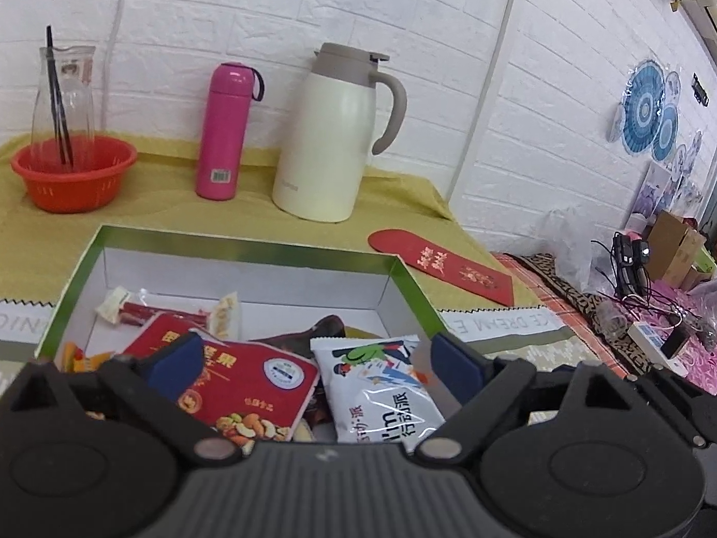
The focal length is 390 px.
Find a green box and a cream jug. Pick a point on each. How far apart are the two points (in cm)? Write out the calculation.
Green box: pixel (240, 243), depth ≈ 32.5 cm
Cream jug: pixel (336, 136), depth ≈ 52.3 cm
Difference across the image ≈ 17.0 cm
Depth difference = 52.3 - 32.5 = 19.8 cm
Distance = √(difference across the image² + depth difference²) = √(17.0² + 19.8²) = 26.1 cm
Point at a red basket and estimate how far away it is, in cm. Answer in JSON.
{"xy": [72, 179], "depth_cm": 36.5}
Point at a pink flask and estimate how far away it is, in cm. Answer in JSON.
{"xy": [228, 139], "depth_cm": 51.9}
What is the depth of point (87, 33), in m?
0.431
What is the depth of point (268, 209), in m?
0.574
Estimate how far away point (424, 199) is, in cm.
71.5
